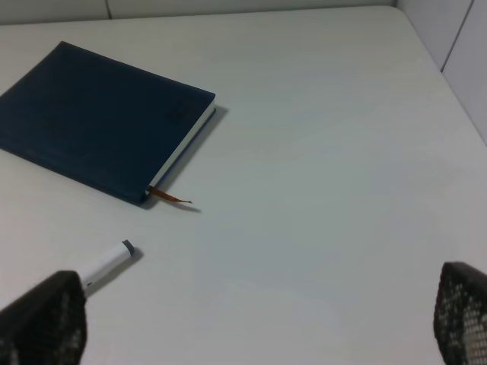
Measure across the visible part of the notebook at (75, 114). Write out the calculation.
Actual size ≈ 21.4 cm
Edges: (6, 91), (183, 152)
Size in the image = sqrt((183 - 6)^2 + (152 - 91)^2) = 187 px
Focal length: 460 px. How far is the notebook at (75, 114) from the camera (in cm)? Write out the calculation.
Distance = focal length * actual size / size in the image = 460 * 21.4 / 187 = 52.6 cm
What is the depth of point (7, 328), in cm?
9.2
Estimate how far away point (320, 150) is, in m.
0.502
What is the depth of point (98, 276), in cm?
39.1
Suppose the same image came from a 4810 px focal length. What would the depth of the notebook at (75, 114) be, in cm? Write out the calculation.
Distance = focal length * actual size / size in the image = 4810 * 21.4 / 187 = 550.4 cm
